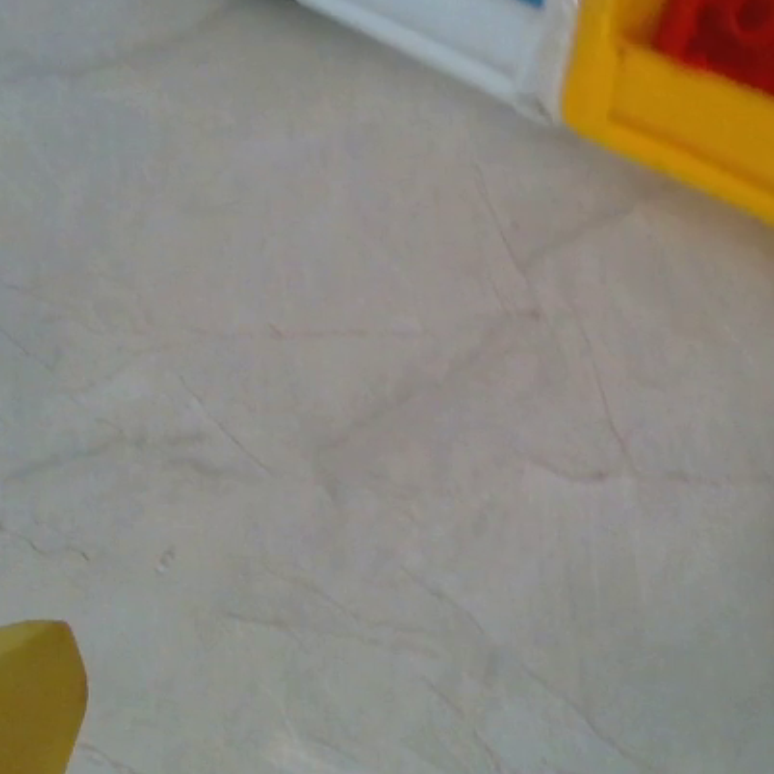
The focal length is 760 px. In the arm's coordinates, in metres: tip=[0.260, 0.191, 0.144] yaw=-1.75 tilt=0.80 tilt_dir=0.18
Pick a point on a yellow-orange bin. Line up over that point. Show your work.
Yellow-orange bin: at (763, 156)
Spot straight below the gripper: (620, 616)
Error right in the image ~ 0.049 m
Error up in the image ~ 0.109 m
Image right, in the arm's axes = (cos(yaw), sin(yaw)) = (cos(-1.75), sin(-1.75)) = (-0.178, -0.984)
Image up, in the arm's axes = (-sin(yaw), cos(yaw)) = (0.984, -0.178)
Move = error right * image right + error up * image up = 0.049 * (-0.178, -0.984) + 0.109 * (0.984, -0.178) = (0.099, -0.068) m
Goal = tip + move = (0.260, 0.191) + (0.099, -0.068) = (0.359, 0.123) m
Length of the move = sqrt(0.099**2 + (-0.068)**2) = 0.120 m
Already lined up (within 0.02 m)? 0.120 >= 0.02, so no
